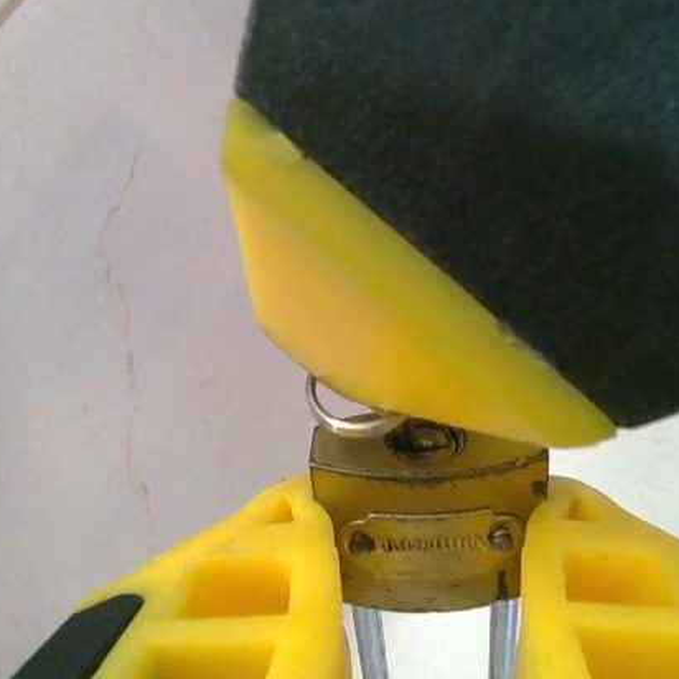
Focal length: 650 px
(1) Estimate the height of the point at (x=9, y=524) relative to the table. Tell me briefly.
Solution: It's 0.0 centimeters up.
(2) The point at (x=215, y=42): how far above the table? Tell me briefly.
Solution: It's 0.0 centimeters up.
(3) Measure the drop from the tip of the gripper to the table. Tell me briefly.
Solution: The tips are 14.3 centimeters up.
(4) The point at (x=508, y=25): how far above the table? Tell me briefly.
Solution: It's 21.2 centimeters up.
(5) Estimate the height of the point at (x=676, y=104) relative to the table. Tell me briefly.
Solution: It's 20.8 centimeters up.
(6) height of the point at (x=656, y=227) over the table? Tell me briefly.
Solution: Its height is 20.2 centimeters.
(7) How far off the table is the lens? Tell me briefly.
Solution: It's 23.8 centimeters up.
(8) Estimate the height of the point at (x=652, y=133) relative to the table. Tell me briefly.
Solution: Its height is 20.7 centimeters.
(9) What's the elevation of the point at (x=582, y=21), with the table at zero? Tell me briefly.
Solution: Its height is 21.2 centimeters.
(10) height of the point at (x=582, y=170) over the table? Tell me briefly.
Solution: Its height is 20.5 centimeters.
